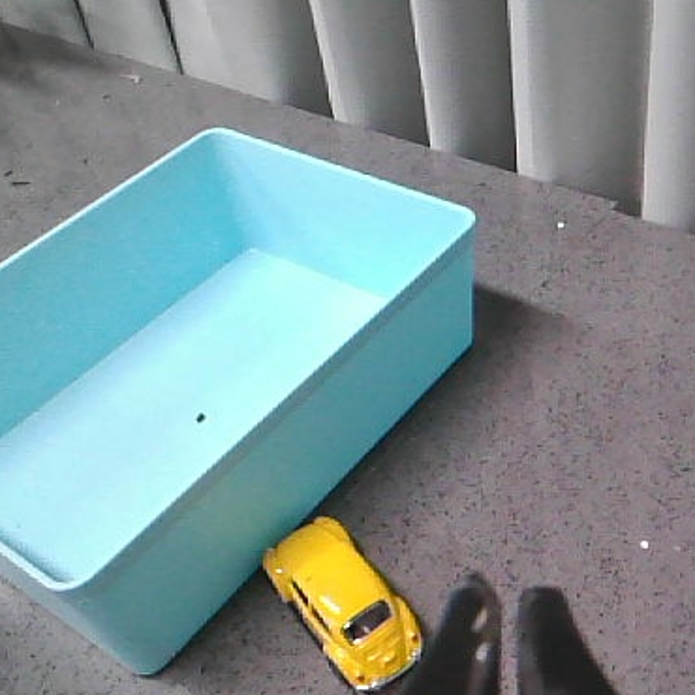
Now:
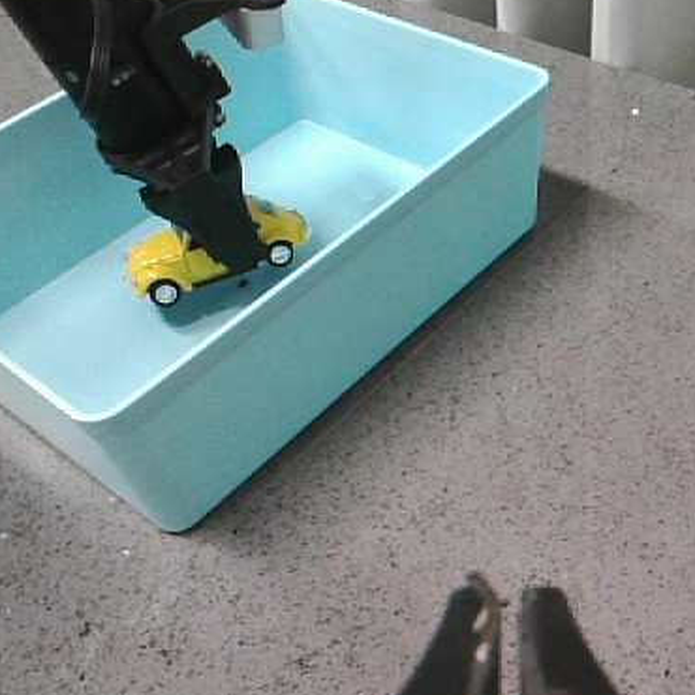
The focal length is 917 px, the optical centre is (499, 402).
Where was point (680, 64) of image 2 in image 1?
[600, 177]
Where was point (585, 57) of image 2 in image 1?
[511, 172]
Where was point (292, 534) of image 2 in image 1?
[257, 669]
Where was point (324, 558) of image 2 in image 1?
[288, 691]
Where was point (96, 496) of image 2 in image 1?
[69, 643]
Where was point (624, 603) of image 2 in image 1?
out of view
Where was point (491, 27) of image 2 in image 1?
[424, 146]
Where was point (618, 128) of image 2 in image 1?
[546, 242]
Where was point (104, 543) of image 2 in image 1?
[79, 690]
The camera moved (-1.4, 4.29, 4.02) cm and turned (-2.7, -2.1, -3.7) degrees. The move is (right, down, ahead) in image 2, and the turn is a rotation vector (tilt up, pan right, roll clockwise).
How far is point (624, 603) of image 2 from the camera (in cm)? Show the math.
Same point in image 1: out of view, so can't triangulate
Depth by eye ≈ 41.4 cm
